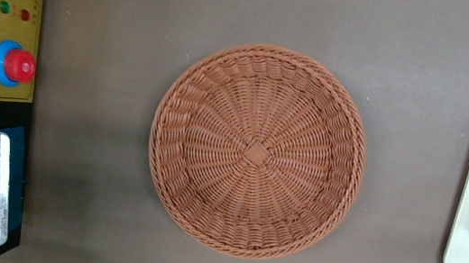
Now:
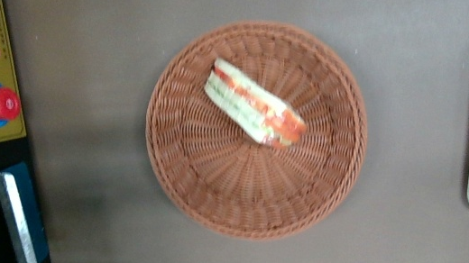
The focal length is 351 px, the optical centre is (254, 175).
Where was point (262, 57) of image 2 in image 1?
[280, 82]
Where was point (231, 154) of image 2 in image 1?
[228, 167]
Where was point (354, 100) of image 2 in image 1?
[357, 142]
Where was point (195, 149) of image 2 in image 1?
[194, 154]
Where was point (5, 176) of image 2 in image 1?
[1, 135]
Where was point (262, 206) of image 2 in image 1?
[246, 224]
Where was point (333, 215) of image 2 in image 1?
[312, 249]
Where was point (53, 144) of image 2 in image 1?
[56, 117]
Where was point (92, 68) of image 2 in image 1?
[114, 53]
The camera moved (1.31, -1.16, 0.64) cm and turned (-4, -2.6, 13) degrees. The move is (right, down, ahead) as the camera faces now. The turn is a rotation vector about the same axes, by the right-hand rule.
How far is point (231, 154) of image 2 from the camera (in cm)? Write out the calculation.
In image 1: (228, 167)
Lens distortion: small
Corrected for the turn = (228, 167) rotated by (4, 2.6, -13) degrees = (240, 147)
Shift in x = 240 - 231 = 9 px, too small to triangulate
Depth by eye: about 51.9 cm
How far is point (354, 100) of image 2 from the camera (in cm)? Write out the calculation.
In image 1: (357, 142)
Lens distortion: small
Corrected for the turn = (357, 142) rotated by (4, 2.6, -13) degrees = (363, 92)
Shift in x = 363 - 354 = 9 px, too small to triangulate
Depth by eye: about 44.3 cm
